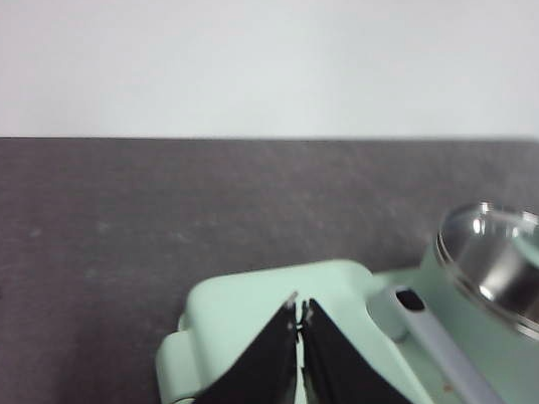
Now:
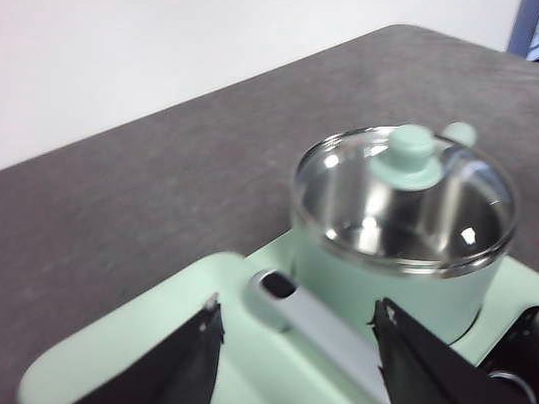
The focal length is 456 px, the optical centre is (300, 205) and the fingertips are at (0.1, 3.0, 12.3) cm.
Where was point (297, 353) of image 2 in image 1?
[404, 362]
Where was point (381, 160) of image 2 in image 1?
[524, 238]
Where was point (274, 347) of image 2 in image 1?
[386, 349]
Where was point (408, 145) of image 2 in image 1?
out of view
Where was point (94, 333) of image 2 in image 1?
[235, 282]
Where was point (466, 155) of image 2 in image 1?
out of view
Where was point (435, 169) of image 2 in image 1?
out of view
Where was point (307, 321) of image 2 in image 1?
[429, 336]
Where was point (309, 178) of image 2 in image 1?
[453, 230]
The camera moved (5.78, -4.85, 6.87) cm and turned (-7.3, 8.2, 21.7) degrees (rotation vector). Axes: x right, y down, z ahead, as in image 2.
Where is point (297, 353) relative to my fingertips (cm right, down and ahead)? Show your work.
In image 1: (404, 362)
Lens distortion: small
Without the rotation = (404, 362) rotated by (7.3, -8.2, -21.7) degrees = (373, 263)
Parallax in y = 263 - 353 = -90 px
Pixels from centre = 263 - 205 = 58 px
Depth = (focal length * move down - pixels from centre * move ahead) / parallax = (456 * (-4.85) - 58 * 6.87) / (-90) = (-2211.6 - 398.46) / (-90) = -2610.06 / (-90) = 29.0 cm
Right of the camera = (x - centre x) * depth / focal length = (297 - 300) * 29.0 / 456 = -0.2 cm
Down from the camera = (y - centre y) * depth / focal length = (353 - 205) * 29.0 / 456 = 9.4 cm
Offset = (right, down, depth) - fingertips = (-0.2, 9.4, 29.0) - (0.1, 3.0, 12.3) = (-0.3, 6.4, 16.7) cm
Between the fingers? no
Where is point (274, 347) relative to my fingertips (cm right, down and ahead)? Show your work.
In image 1: (386, 349)
Lens distortion: small
Without the rotation = (386, 349) rotated by (7.3, -8.2, -21.7) degrees = (354, 258)
Parallax in y = 258 - 347 = -89 px
Pixels from centre = 258 - 205 = 53 px
Depth = (focal length * move down - pixels from centre * move ahead) / parallax = (456 * (-4.85) - 53 * 6.87) / (-89) = (-2211.6 - 364.11) / (-89) = -2575.71 / (-89) = 28.9 cm
Right of the camera = (x - centre x) * depth / focal length = (274 - 300) * 28.9 / 456 = -1.6 cm
Down from the camera = (y - centre y) * depth / focal length = (347 - 205) * 28.9 / 456 = 9.0 cm
Offset = (right, down, depth) - fingertips = (-1.6, 9.0, 28.9) - (0.1, 3.0, 12.3) = (-1.7, 6.0, 16.6) cm
Between the fingers? no
